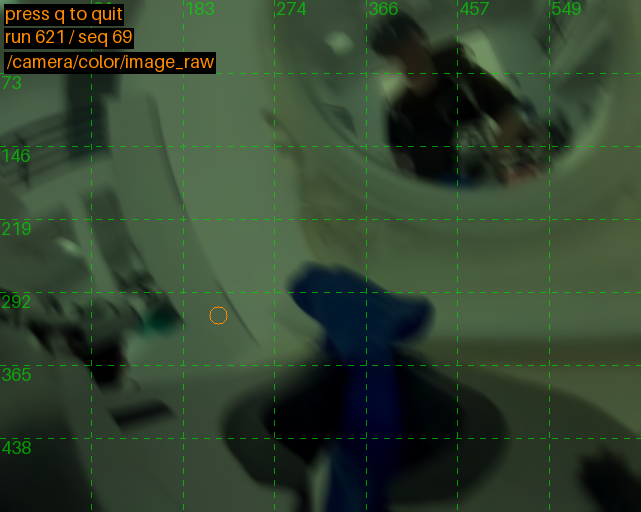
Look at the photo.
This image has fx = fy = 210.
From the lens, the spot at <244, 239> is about 0.66 m away.
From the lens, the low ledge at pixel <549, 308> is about 0.11 m away.
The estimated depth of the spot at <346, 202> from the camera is 0.30 m.
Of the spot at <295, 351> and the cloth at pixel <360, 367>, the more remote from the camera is the spot at <295, 351>.
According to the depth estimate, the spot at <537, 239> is 0.15 m from the camera.
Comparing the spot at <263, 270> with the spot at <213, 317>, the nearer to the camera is the spot at <263, 270>.
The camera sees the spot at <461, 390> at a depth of 0.06 m.
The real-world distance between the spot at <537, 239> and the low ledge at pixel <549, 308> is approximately 0.09 m.
